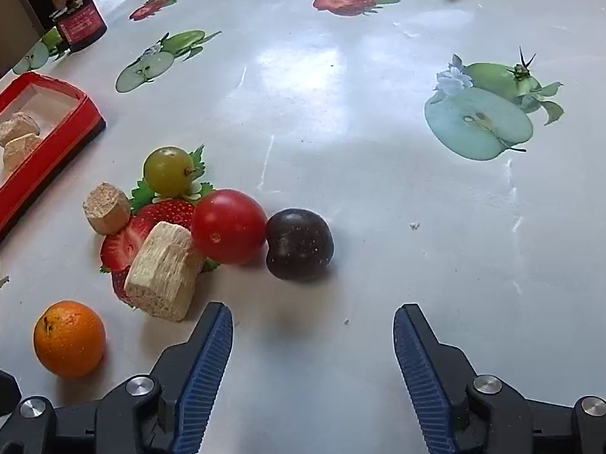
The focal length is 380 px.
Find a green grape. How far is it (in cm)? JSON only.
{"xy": [167, 170], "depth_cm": 18.1}
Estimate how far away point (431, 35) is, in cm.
24.1
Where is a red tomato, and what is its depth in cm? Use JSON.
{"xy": [230, 225], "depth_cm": 14.4}
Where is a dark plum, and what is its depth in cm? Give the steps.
Pixel: (299, 243)
Edges: (299, 281), (300, 208)
Size in pixels = √((300 - 299)² + (281 - 208)²) = 73 px
Actual size ≈ 2.8 cm
Depth = focal length × actual size / size in pixels = 380 × 2.8 / 73 = 14.6 cm
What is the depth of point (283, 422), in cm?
12.2
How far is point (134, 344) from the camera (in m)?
0.15
